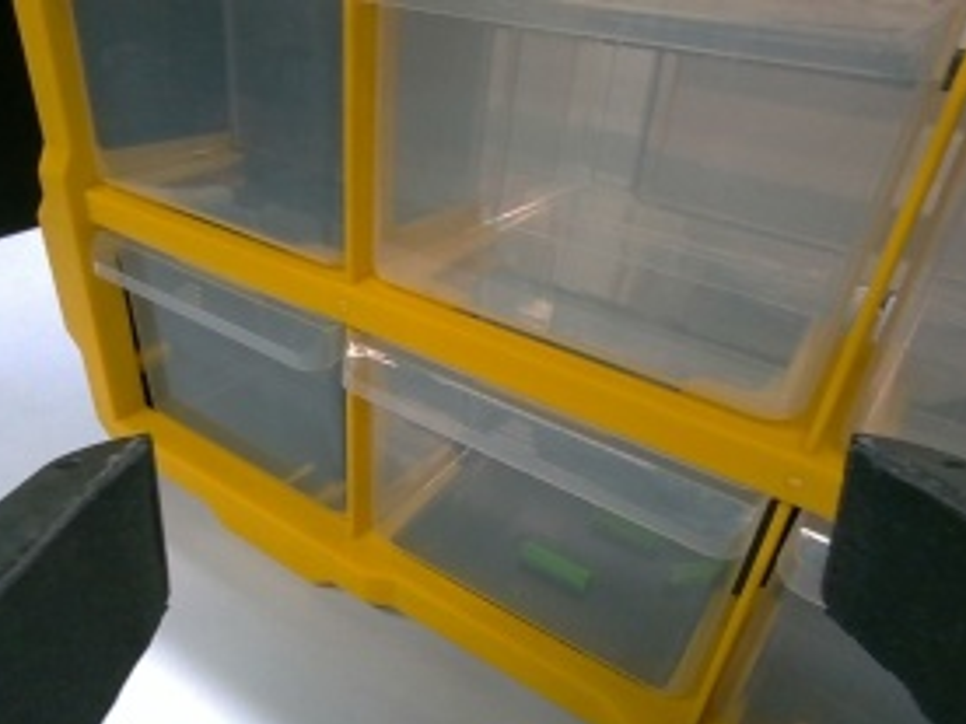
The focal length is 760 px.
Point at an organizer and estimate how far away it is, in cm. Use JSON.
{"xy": [645, 152], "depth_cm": 15.0}
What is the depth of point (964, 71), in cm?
11.3
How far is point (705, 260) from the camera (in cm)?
15.2
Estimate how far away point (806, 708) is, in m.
0.187
